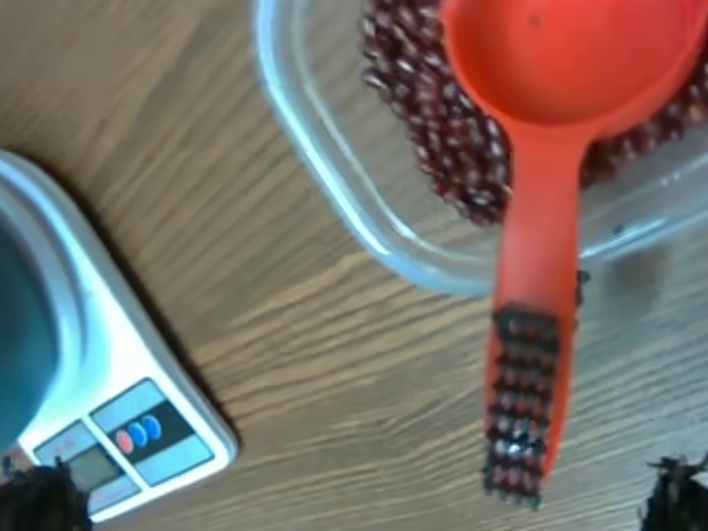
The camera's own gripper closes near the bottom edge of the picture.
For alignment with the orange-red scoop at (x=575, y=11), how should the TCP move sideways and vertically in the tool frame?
right by 5.3 cm, then up by 5.6 cm
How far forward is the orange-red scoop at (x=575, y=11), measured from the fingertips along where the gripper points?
11.5 cm
